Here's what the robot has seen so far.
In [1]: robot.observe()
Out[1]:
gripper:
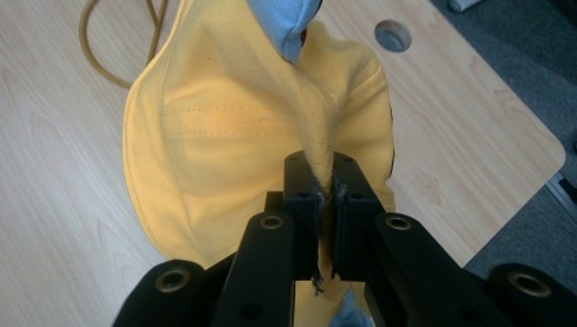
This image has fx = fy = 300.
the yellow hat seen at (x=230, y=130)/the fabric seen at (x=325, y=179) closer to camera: The fabric
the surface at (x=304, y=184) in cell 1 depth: 8.6 centimetres
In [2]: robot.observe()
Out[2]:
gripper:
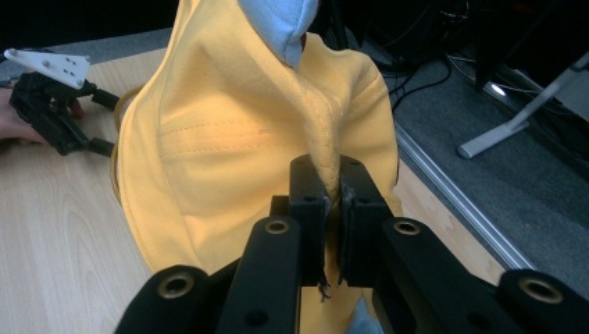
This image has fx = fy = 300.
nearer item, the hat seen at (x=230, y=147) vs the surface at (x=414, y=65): The hat seen at (x=230, y=147)
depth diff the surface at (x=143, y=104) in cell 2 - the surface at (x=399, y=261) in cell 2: 13.3 centimetres
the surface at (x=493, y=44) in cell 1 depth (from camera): 120.4 centimetres
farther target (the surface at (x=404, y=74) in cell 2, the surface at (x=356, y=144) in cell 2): The surface at (x=404, y=74) in cell 2
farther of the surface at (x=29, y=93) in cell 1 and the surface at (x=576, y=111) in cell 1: The surface at (x=576, y=111) in cell 1
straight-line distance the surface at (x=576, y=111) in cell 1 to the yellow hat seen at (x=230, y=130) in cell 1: 157.9 centimetres
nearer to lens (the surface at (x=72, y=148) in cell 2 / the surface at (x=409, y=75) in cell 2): The surface at (x=72, y=148) in cell 2
